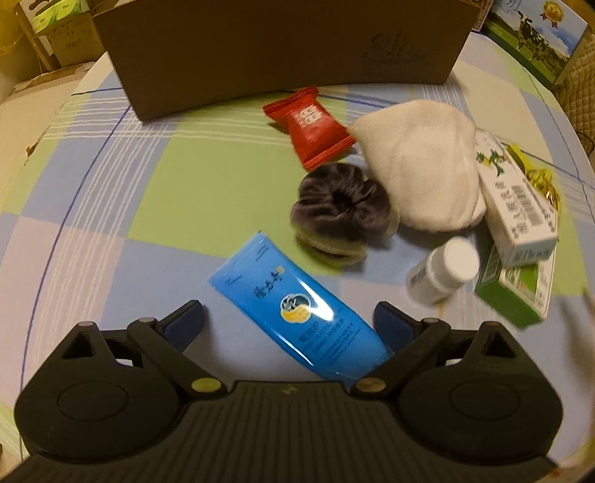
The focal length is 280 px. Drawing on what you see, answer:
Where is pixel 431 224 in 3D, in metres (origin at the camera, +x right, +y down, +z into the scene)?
(0.081, -0.010, 0.155)

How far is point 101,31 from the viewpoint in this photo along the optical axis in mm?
117

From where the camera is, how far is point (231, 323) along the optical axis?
155mm

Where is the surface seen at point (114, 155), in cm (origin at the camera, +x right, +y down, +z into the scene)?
(-16.1, -7.5, 20.1)

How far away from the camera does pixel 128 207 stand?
182mm

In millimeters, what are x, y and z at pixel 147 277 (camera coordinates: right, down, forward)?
(-97, 24, 162)

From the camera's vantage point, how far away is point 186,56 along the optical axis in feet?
0.558

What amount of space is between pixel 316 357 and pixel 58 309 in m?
0.184

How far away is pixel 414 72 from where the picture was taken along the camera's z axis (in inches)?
9.60

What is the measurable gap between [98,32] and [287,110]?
164 millimetres

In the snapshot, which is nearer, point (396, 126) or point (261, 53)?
point (396, 126)

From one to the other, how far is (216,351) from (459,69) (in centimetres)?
43.8

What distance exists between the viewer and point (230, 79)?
8.16 inches

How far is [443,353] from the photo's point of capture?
0.083 meters

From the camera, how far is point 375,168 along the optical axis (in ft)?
0.535

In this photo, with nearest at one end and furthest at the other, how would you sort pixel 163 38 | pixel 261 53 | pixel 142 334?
pixel 142 334
pixel 163 38
pixel 261 53

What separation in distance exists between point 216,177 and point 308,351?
136 millimetres

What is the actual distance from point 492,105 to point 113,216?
1.416 feet

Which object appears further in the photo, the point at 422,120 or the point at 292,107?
the point at 292,107

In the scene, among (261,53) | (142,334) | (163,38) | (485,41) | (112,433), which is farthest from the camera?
(485,41)

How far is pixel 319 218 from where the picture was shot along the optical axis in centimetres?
14.6

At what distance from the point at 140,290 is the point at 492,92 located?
46.2 cm

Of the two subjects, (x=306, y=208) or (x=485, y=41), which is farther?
(x=485, y=41)
